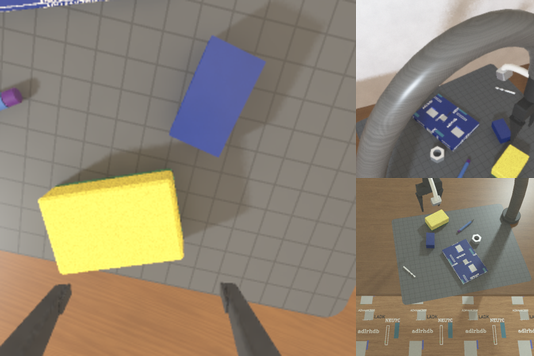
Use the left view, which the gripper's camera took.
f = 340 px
the point at (261, 201) distance from viewpoint (inches): 10.8
the point at (50, 221) depth from viewpoint (inches): 9.5
the point at (127, 48) to the block near (215, 97) dist (inches): 2.9
the sponge near (114, 221) depth value (inches): 9.5
range to the block near (215, 97) (inches): 8.9
camera range to the point at (127, 48) (inches): 9.7
